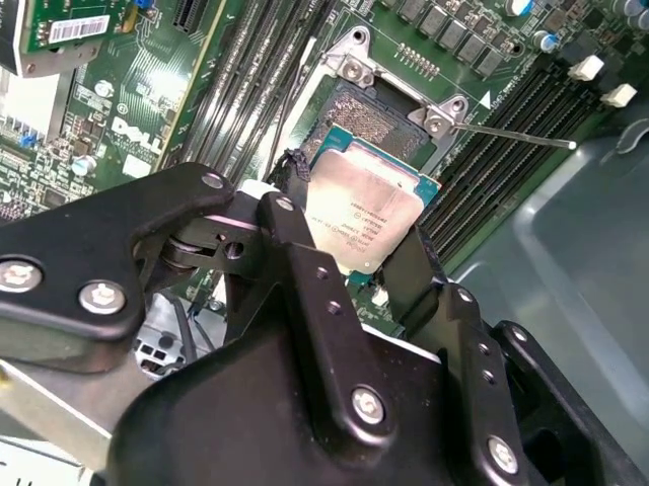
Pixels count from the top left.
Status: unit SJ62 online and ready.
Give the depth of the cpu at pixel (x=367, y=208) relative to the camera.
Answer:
5.8in
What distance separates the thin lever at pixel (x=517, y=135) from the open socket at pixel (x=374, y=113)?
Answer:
2.7in
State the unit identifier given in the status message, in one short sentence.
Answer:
The unit identifier is SJ62.
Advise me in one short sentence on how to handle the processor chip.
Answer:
Hold it by its edges and avoid touching the contacts underneath.
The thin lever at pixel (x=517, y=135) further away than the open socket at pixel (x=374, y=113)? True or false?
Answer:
false
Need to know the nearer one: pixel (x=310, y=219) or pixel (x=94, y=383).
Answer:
pixel (x=94, y=383)
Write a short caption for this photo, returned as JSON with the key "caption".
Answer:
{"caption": "A black robotic gripper holding a processor over a green circuit board"}
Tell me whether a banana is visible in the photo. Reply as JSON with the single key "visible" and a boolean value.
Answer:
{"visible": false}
